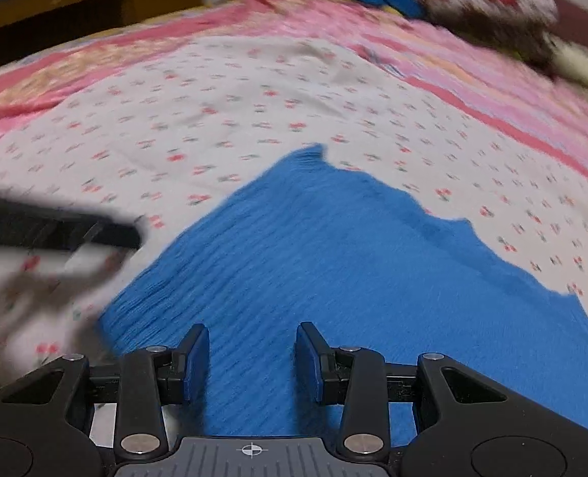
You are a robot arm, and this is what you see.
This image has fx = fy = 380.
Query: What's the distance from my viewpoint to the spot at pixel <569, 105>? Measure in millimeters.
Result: 688 millimeters
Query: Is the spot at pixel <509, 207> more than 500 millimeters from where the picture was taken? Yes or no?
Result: no
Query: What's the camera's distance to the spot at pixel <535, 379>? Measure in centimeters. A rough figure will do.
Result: 17 centimeters
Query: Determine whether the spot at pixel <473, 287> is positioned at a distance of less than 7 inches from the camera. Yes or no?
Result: no
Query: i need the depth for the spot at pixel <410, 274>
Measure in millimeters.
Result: 217 millimeters
